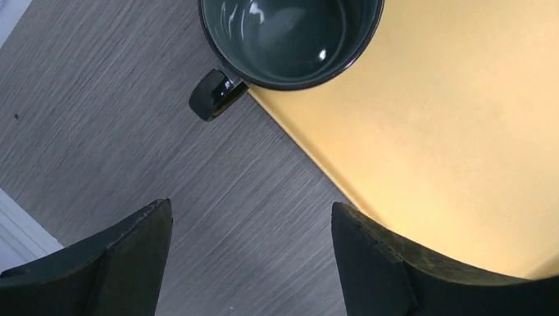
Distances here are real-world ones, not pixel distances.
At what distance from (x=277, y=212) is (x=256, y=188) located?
25 millimetres

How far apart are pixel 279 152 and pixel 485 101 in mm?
150

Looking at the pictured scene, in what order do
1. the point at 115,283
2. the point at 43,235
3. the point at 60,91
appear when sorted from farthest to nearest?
1. the point at 43,235
2. the point at 60,91
3. the point at 115,283

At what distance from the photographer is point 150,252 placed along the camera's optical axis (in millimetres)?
116

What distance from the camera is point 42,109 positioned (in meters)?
0.280

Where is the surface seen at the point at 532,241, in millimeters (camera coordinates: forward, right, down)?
(269, 186, 62)

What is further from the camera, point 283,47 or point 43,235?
point 43,235

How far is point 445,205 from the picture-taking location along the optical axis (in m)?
0.270

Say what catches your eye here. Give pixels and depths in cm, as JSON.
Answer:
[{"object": "grey-green cup", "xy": [291, 23], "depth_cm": 25.3}]

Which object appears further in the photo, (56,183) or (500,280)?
(56,183)

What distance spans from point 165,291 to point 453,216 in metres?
0.241

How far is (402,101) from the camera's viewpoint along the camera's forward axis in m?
0.260

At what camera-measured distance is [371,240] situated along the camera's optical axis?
0.100 metres

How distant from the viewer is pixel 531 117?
25.6 centimetres

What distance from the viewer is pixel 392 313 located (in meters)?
0.085

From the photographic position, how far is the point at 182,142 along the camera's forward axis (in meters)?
0.276

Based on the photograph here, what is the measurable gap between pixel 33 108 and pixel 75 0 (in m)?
0.095

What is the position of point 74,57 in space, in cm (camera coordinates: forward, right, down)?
(27.1, -16.3, -8.0)
